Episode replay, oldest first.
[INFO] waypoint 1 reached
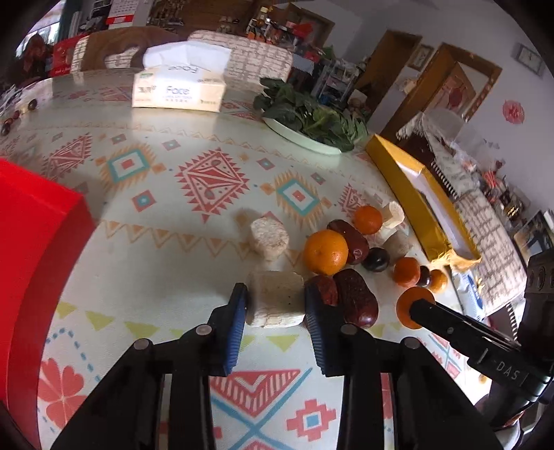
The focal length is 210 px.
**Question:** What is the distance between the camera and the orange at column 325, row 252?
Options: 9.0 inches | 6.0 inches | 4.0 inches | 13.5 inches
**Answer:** 6.0 inches

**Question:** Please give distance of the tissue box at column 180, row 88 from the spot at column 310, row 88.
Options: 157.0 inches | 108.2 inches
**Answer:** 157.0 inches

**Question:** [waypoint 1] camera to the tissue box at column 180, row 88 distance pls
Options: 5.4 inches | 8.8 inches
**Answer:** 8.8 inches

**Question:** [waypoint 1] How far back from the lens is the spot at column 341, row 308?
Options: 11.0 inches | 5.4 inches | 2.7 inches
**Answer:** 5.4 inches

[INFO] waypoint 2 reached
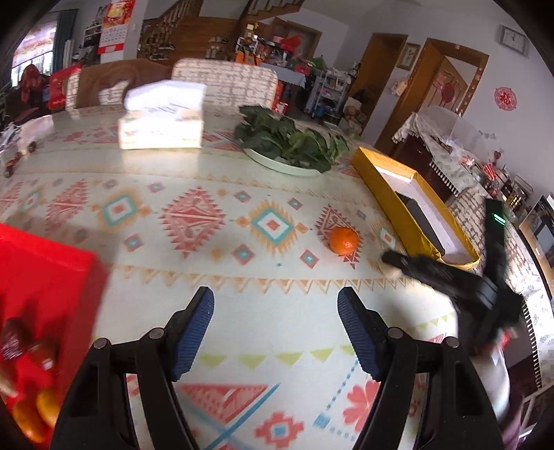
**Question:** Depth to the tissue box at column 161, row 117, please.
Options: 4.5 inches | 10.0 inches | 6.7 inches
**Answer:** 10.0 inches

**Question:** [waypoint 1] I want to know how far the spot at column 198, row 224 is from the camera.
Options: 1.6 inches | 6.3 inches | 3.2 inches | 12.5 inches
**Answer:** 6.3 inches

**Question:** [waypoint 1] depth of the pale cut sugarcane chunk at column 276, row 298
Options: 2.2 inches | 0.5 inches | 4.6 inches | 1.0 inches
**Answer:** 4.6 inches

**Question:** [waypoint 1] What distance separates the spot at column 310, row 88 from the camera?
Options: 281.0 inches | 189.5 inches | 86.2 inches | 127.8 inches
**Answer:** 127.8 inches

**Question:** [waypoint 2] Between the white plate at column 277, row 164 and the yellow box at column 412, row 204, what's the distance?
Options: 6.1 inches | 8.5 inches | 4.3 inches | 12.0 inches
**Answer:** 12.0 inches

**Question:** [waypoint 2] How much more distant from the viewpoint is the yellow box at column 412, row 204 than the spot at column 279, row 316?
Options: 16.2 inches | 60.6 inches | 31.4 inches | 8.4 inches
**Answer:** 8.4 inches

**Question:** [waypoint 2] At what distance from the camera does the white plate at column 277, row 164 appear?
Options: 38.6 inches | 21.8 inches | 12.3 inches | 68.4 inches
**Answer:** 12.3 inches

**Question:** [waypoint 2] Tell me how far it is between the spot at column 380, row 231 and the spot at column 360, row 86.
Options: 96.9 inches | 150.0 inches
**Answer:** 150.0 inches

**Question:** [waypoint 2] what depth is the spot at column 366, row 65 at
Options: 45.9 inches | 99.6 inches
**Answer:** 99.6 inches

